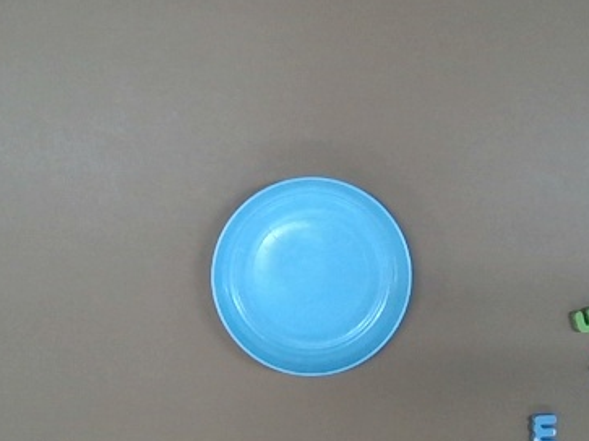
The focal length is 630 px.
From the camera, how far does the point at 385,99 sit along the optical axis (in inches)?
25.66

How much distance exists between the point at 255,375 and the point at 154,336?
11.2cm

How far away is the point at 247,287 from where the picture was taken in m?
0.643

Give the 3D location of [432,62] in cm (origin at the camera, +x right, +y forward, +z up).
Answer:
(14.2, 65.3, 16.2)

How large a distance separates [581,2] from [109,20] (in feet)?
1.590

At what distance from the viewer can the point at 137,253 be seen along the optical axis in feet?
2.120

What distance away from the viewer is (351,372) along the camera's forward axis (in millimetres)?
653

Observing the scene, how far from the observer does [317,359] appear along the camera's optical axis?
0.637 meters

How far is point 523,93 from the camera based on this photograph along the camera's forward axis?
2.150ft

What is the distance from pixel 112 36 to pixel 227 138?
0.507ft

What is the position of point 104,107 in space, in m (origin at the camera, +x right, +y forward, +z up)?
(-0.192, 0.644, 0.114)

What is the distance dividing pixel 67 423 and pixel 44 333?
0.098 m

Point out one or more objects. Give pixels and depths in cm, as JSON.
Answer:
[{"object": "blue plate", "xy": [312, 276], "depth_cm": 64.6}]

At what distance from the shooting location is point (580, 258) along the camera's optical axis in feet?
2.162

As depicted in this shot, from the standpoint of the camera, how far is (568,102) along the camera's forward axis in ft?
2.154
